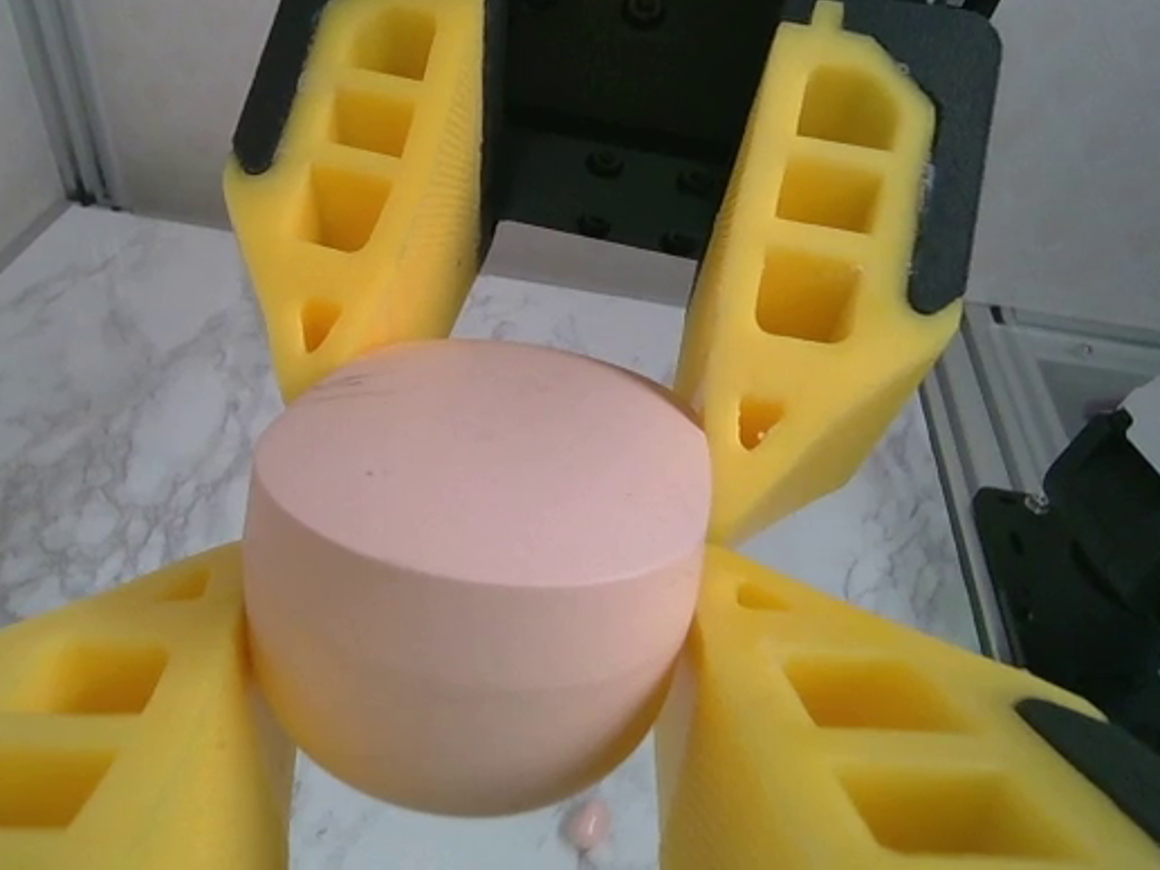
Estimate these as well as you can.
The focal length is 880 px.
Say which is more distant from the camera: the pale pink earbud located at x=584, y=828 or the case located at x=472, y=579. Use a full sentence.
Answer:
Seen from the camera, of the pale pink earbud located at x=584, y=828 and the case located at x=472, y=579 the further one is the pale pink earbud.
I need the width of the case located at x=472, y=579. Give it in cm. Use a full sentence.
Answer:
From the image, the width of the case located at x=472, y=579 is estimated at 3.6cm.
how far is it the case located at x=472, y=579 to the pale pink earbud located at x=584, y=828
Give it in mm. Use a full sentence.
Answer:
Taking depth into account, the case located at x=472, y=579 and the pale pink earbud located at x=584, y=828 are 397mm apart.
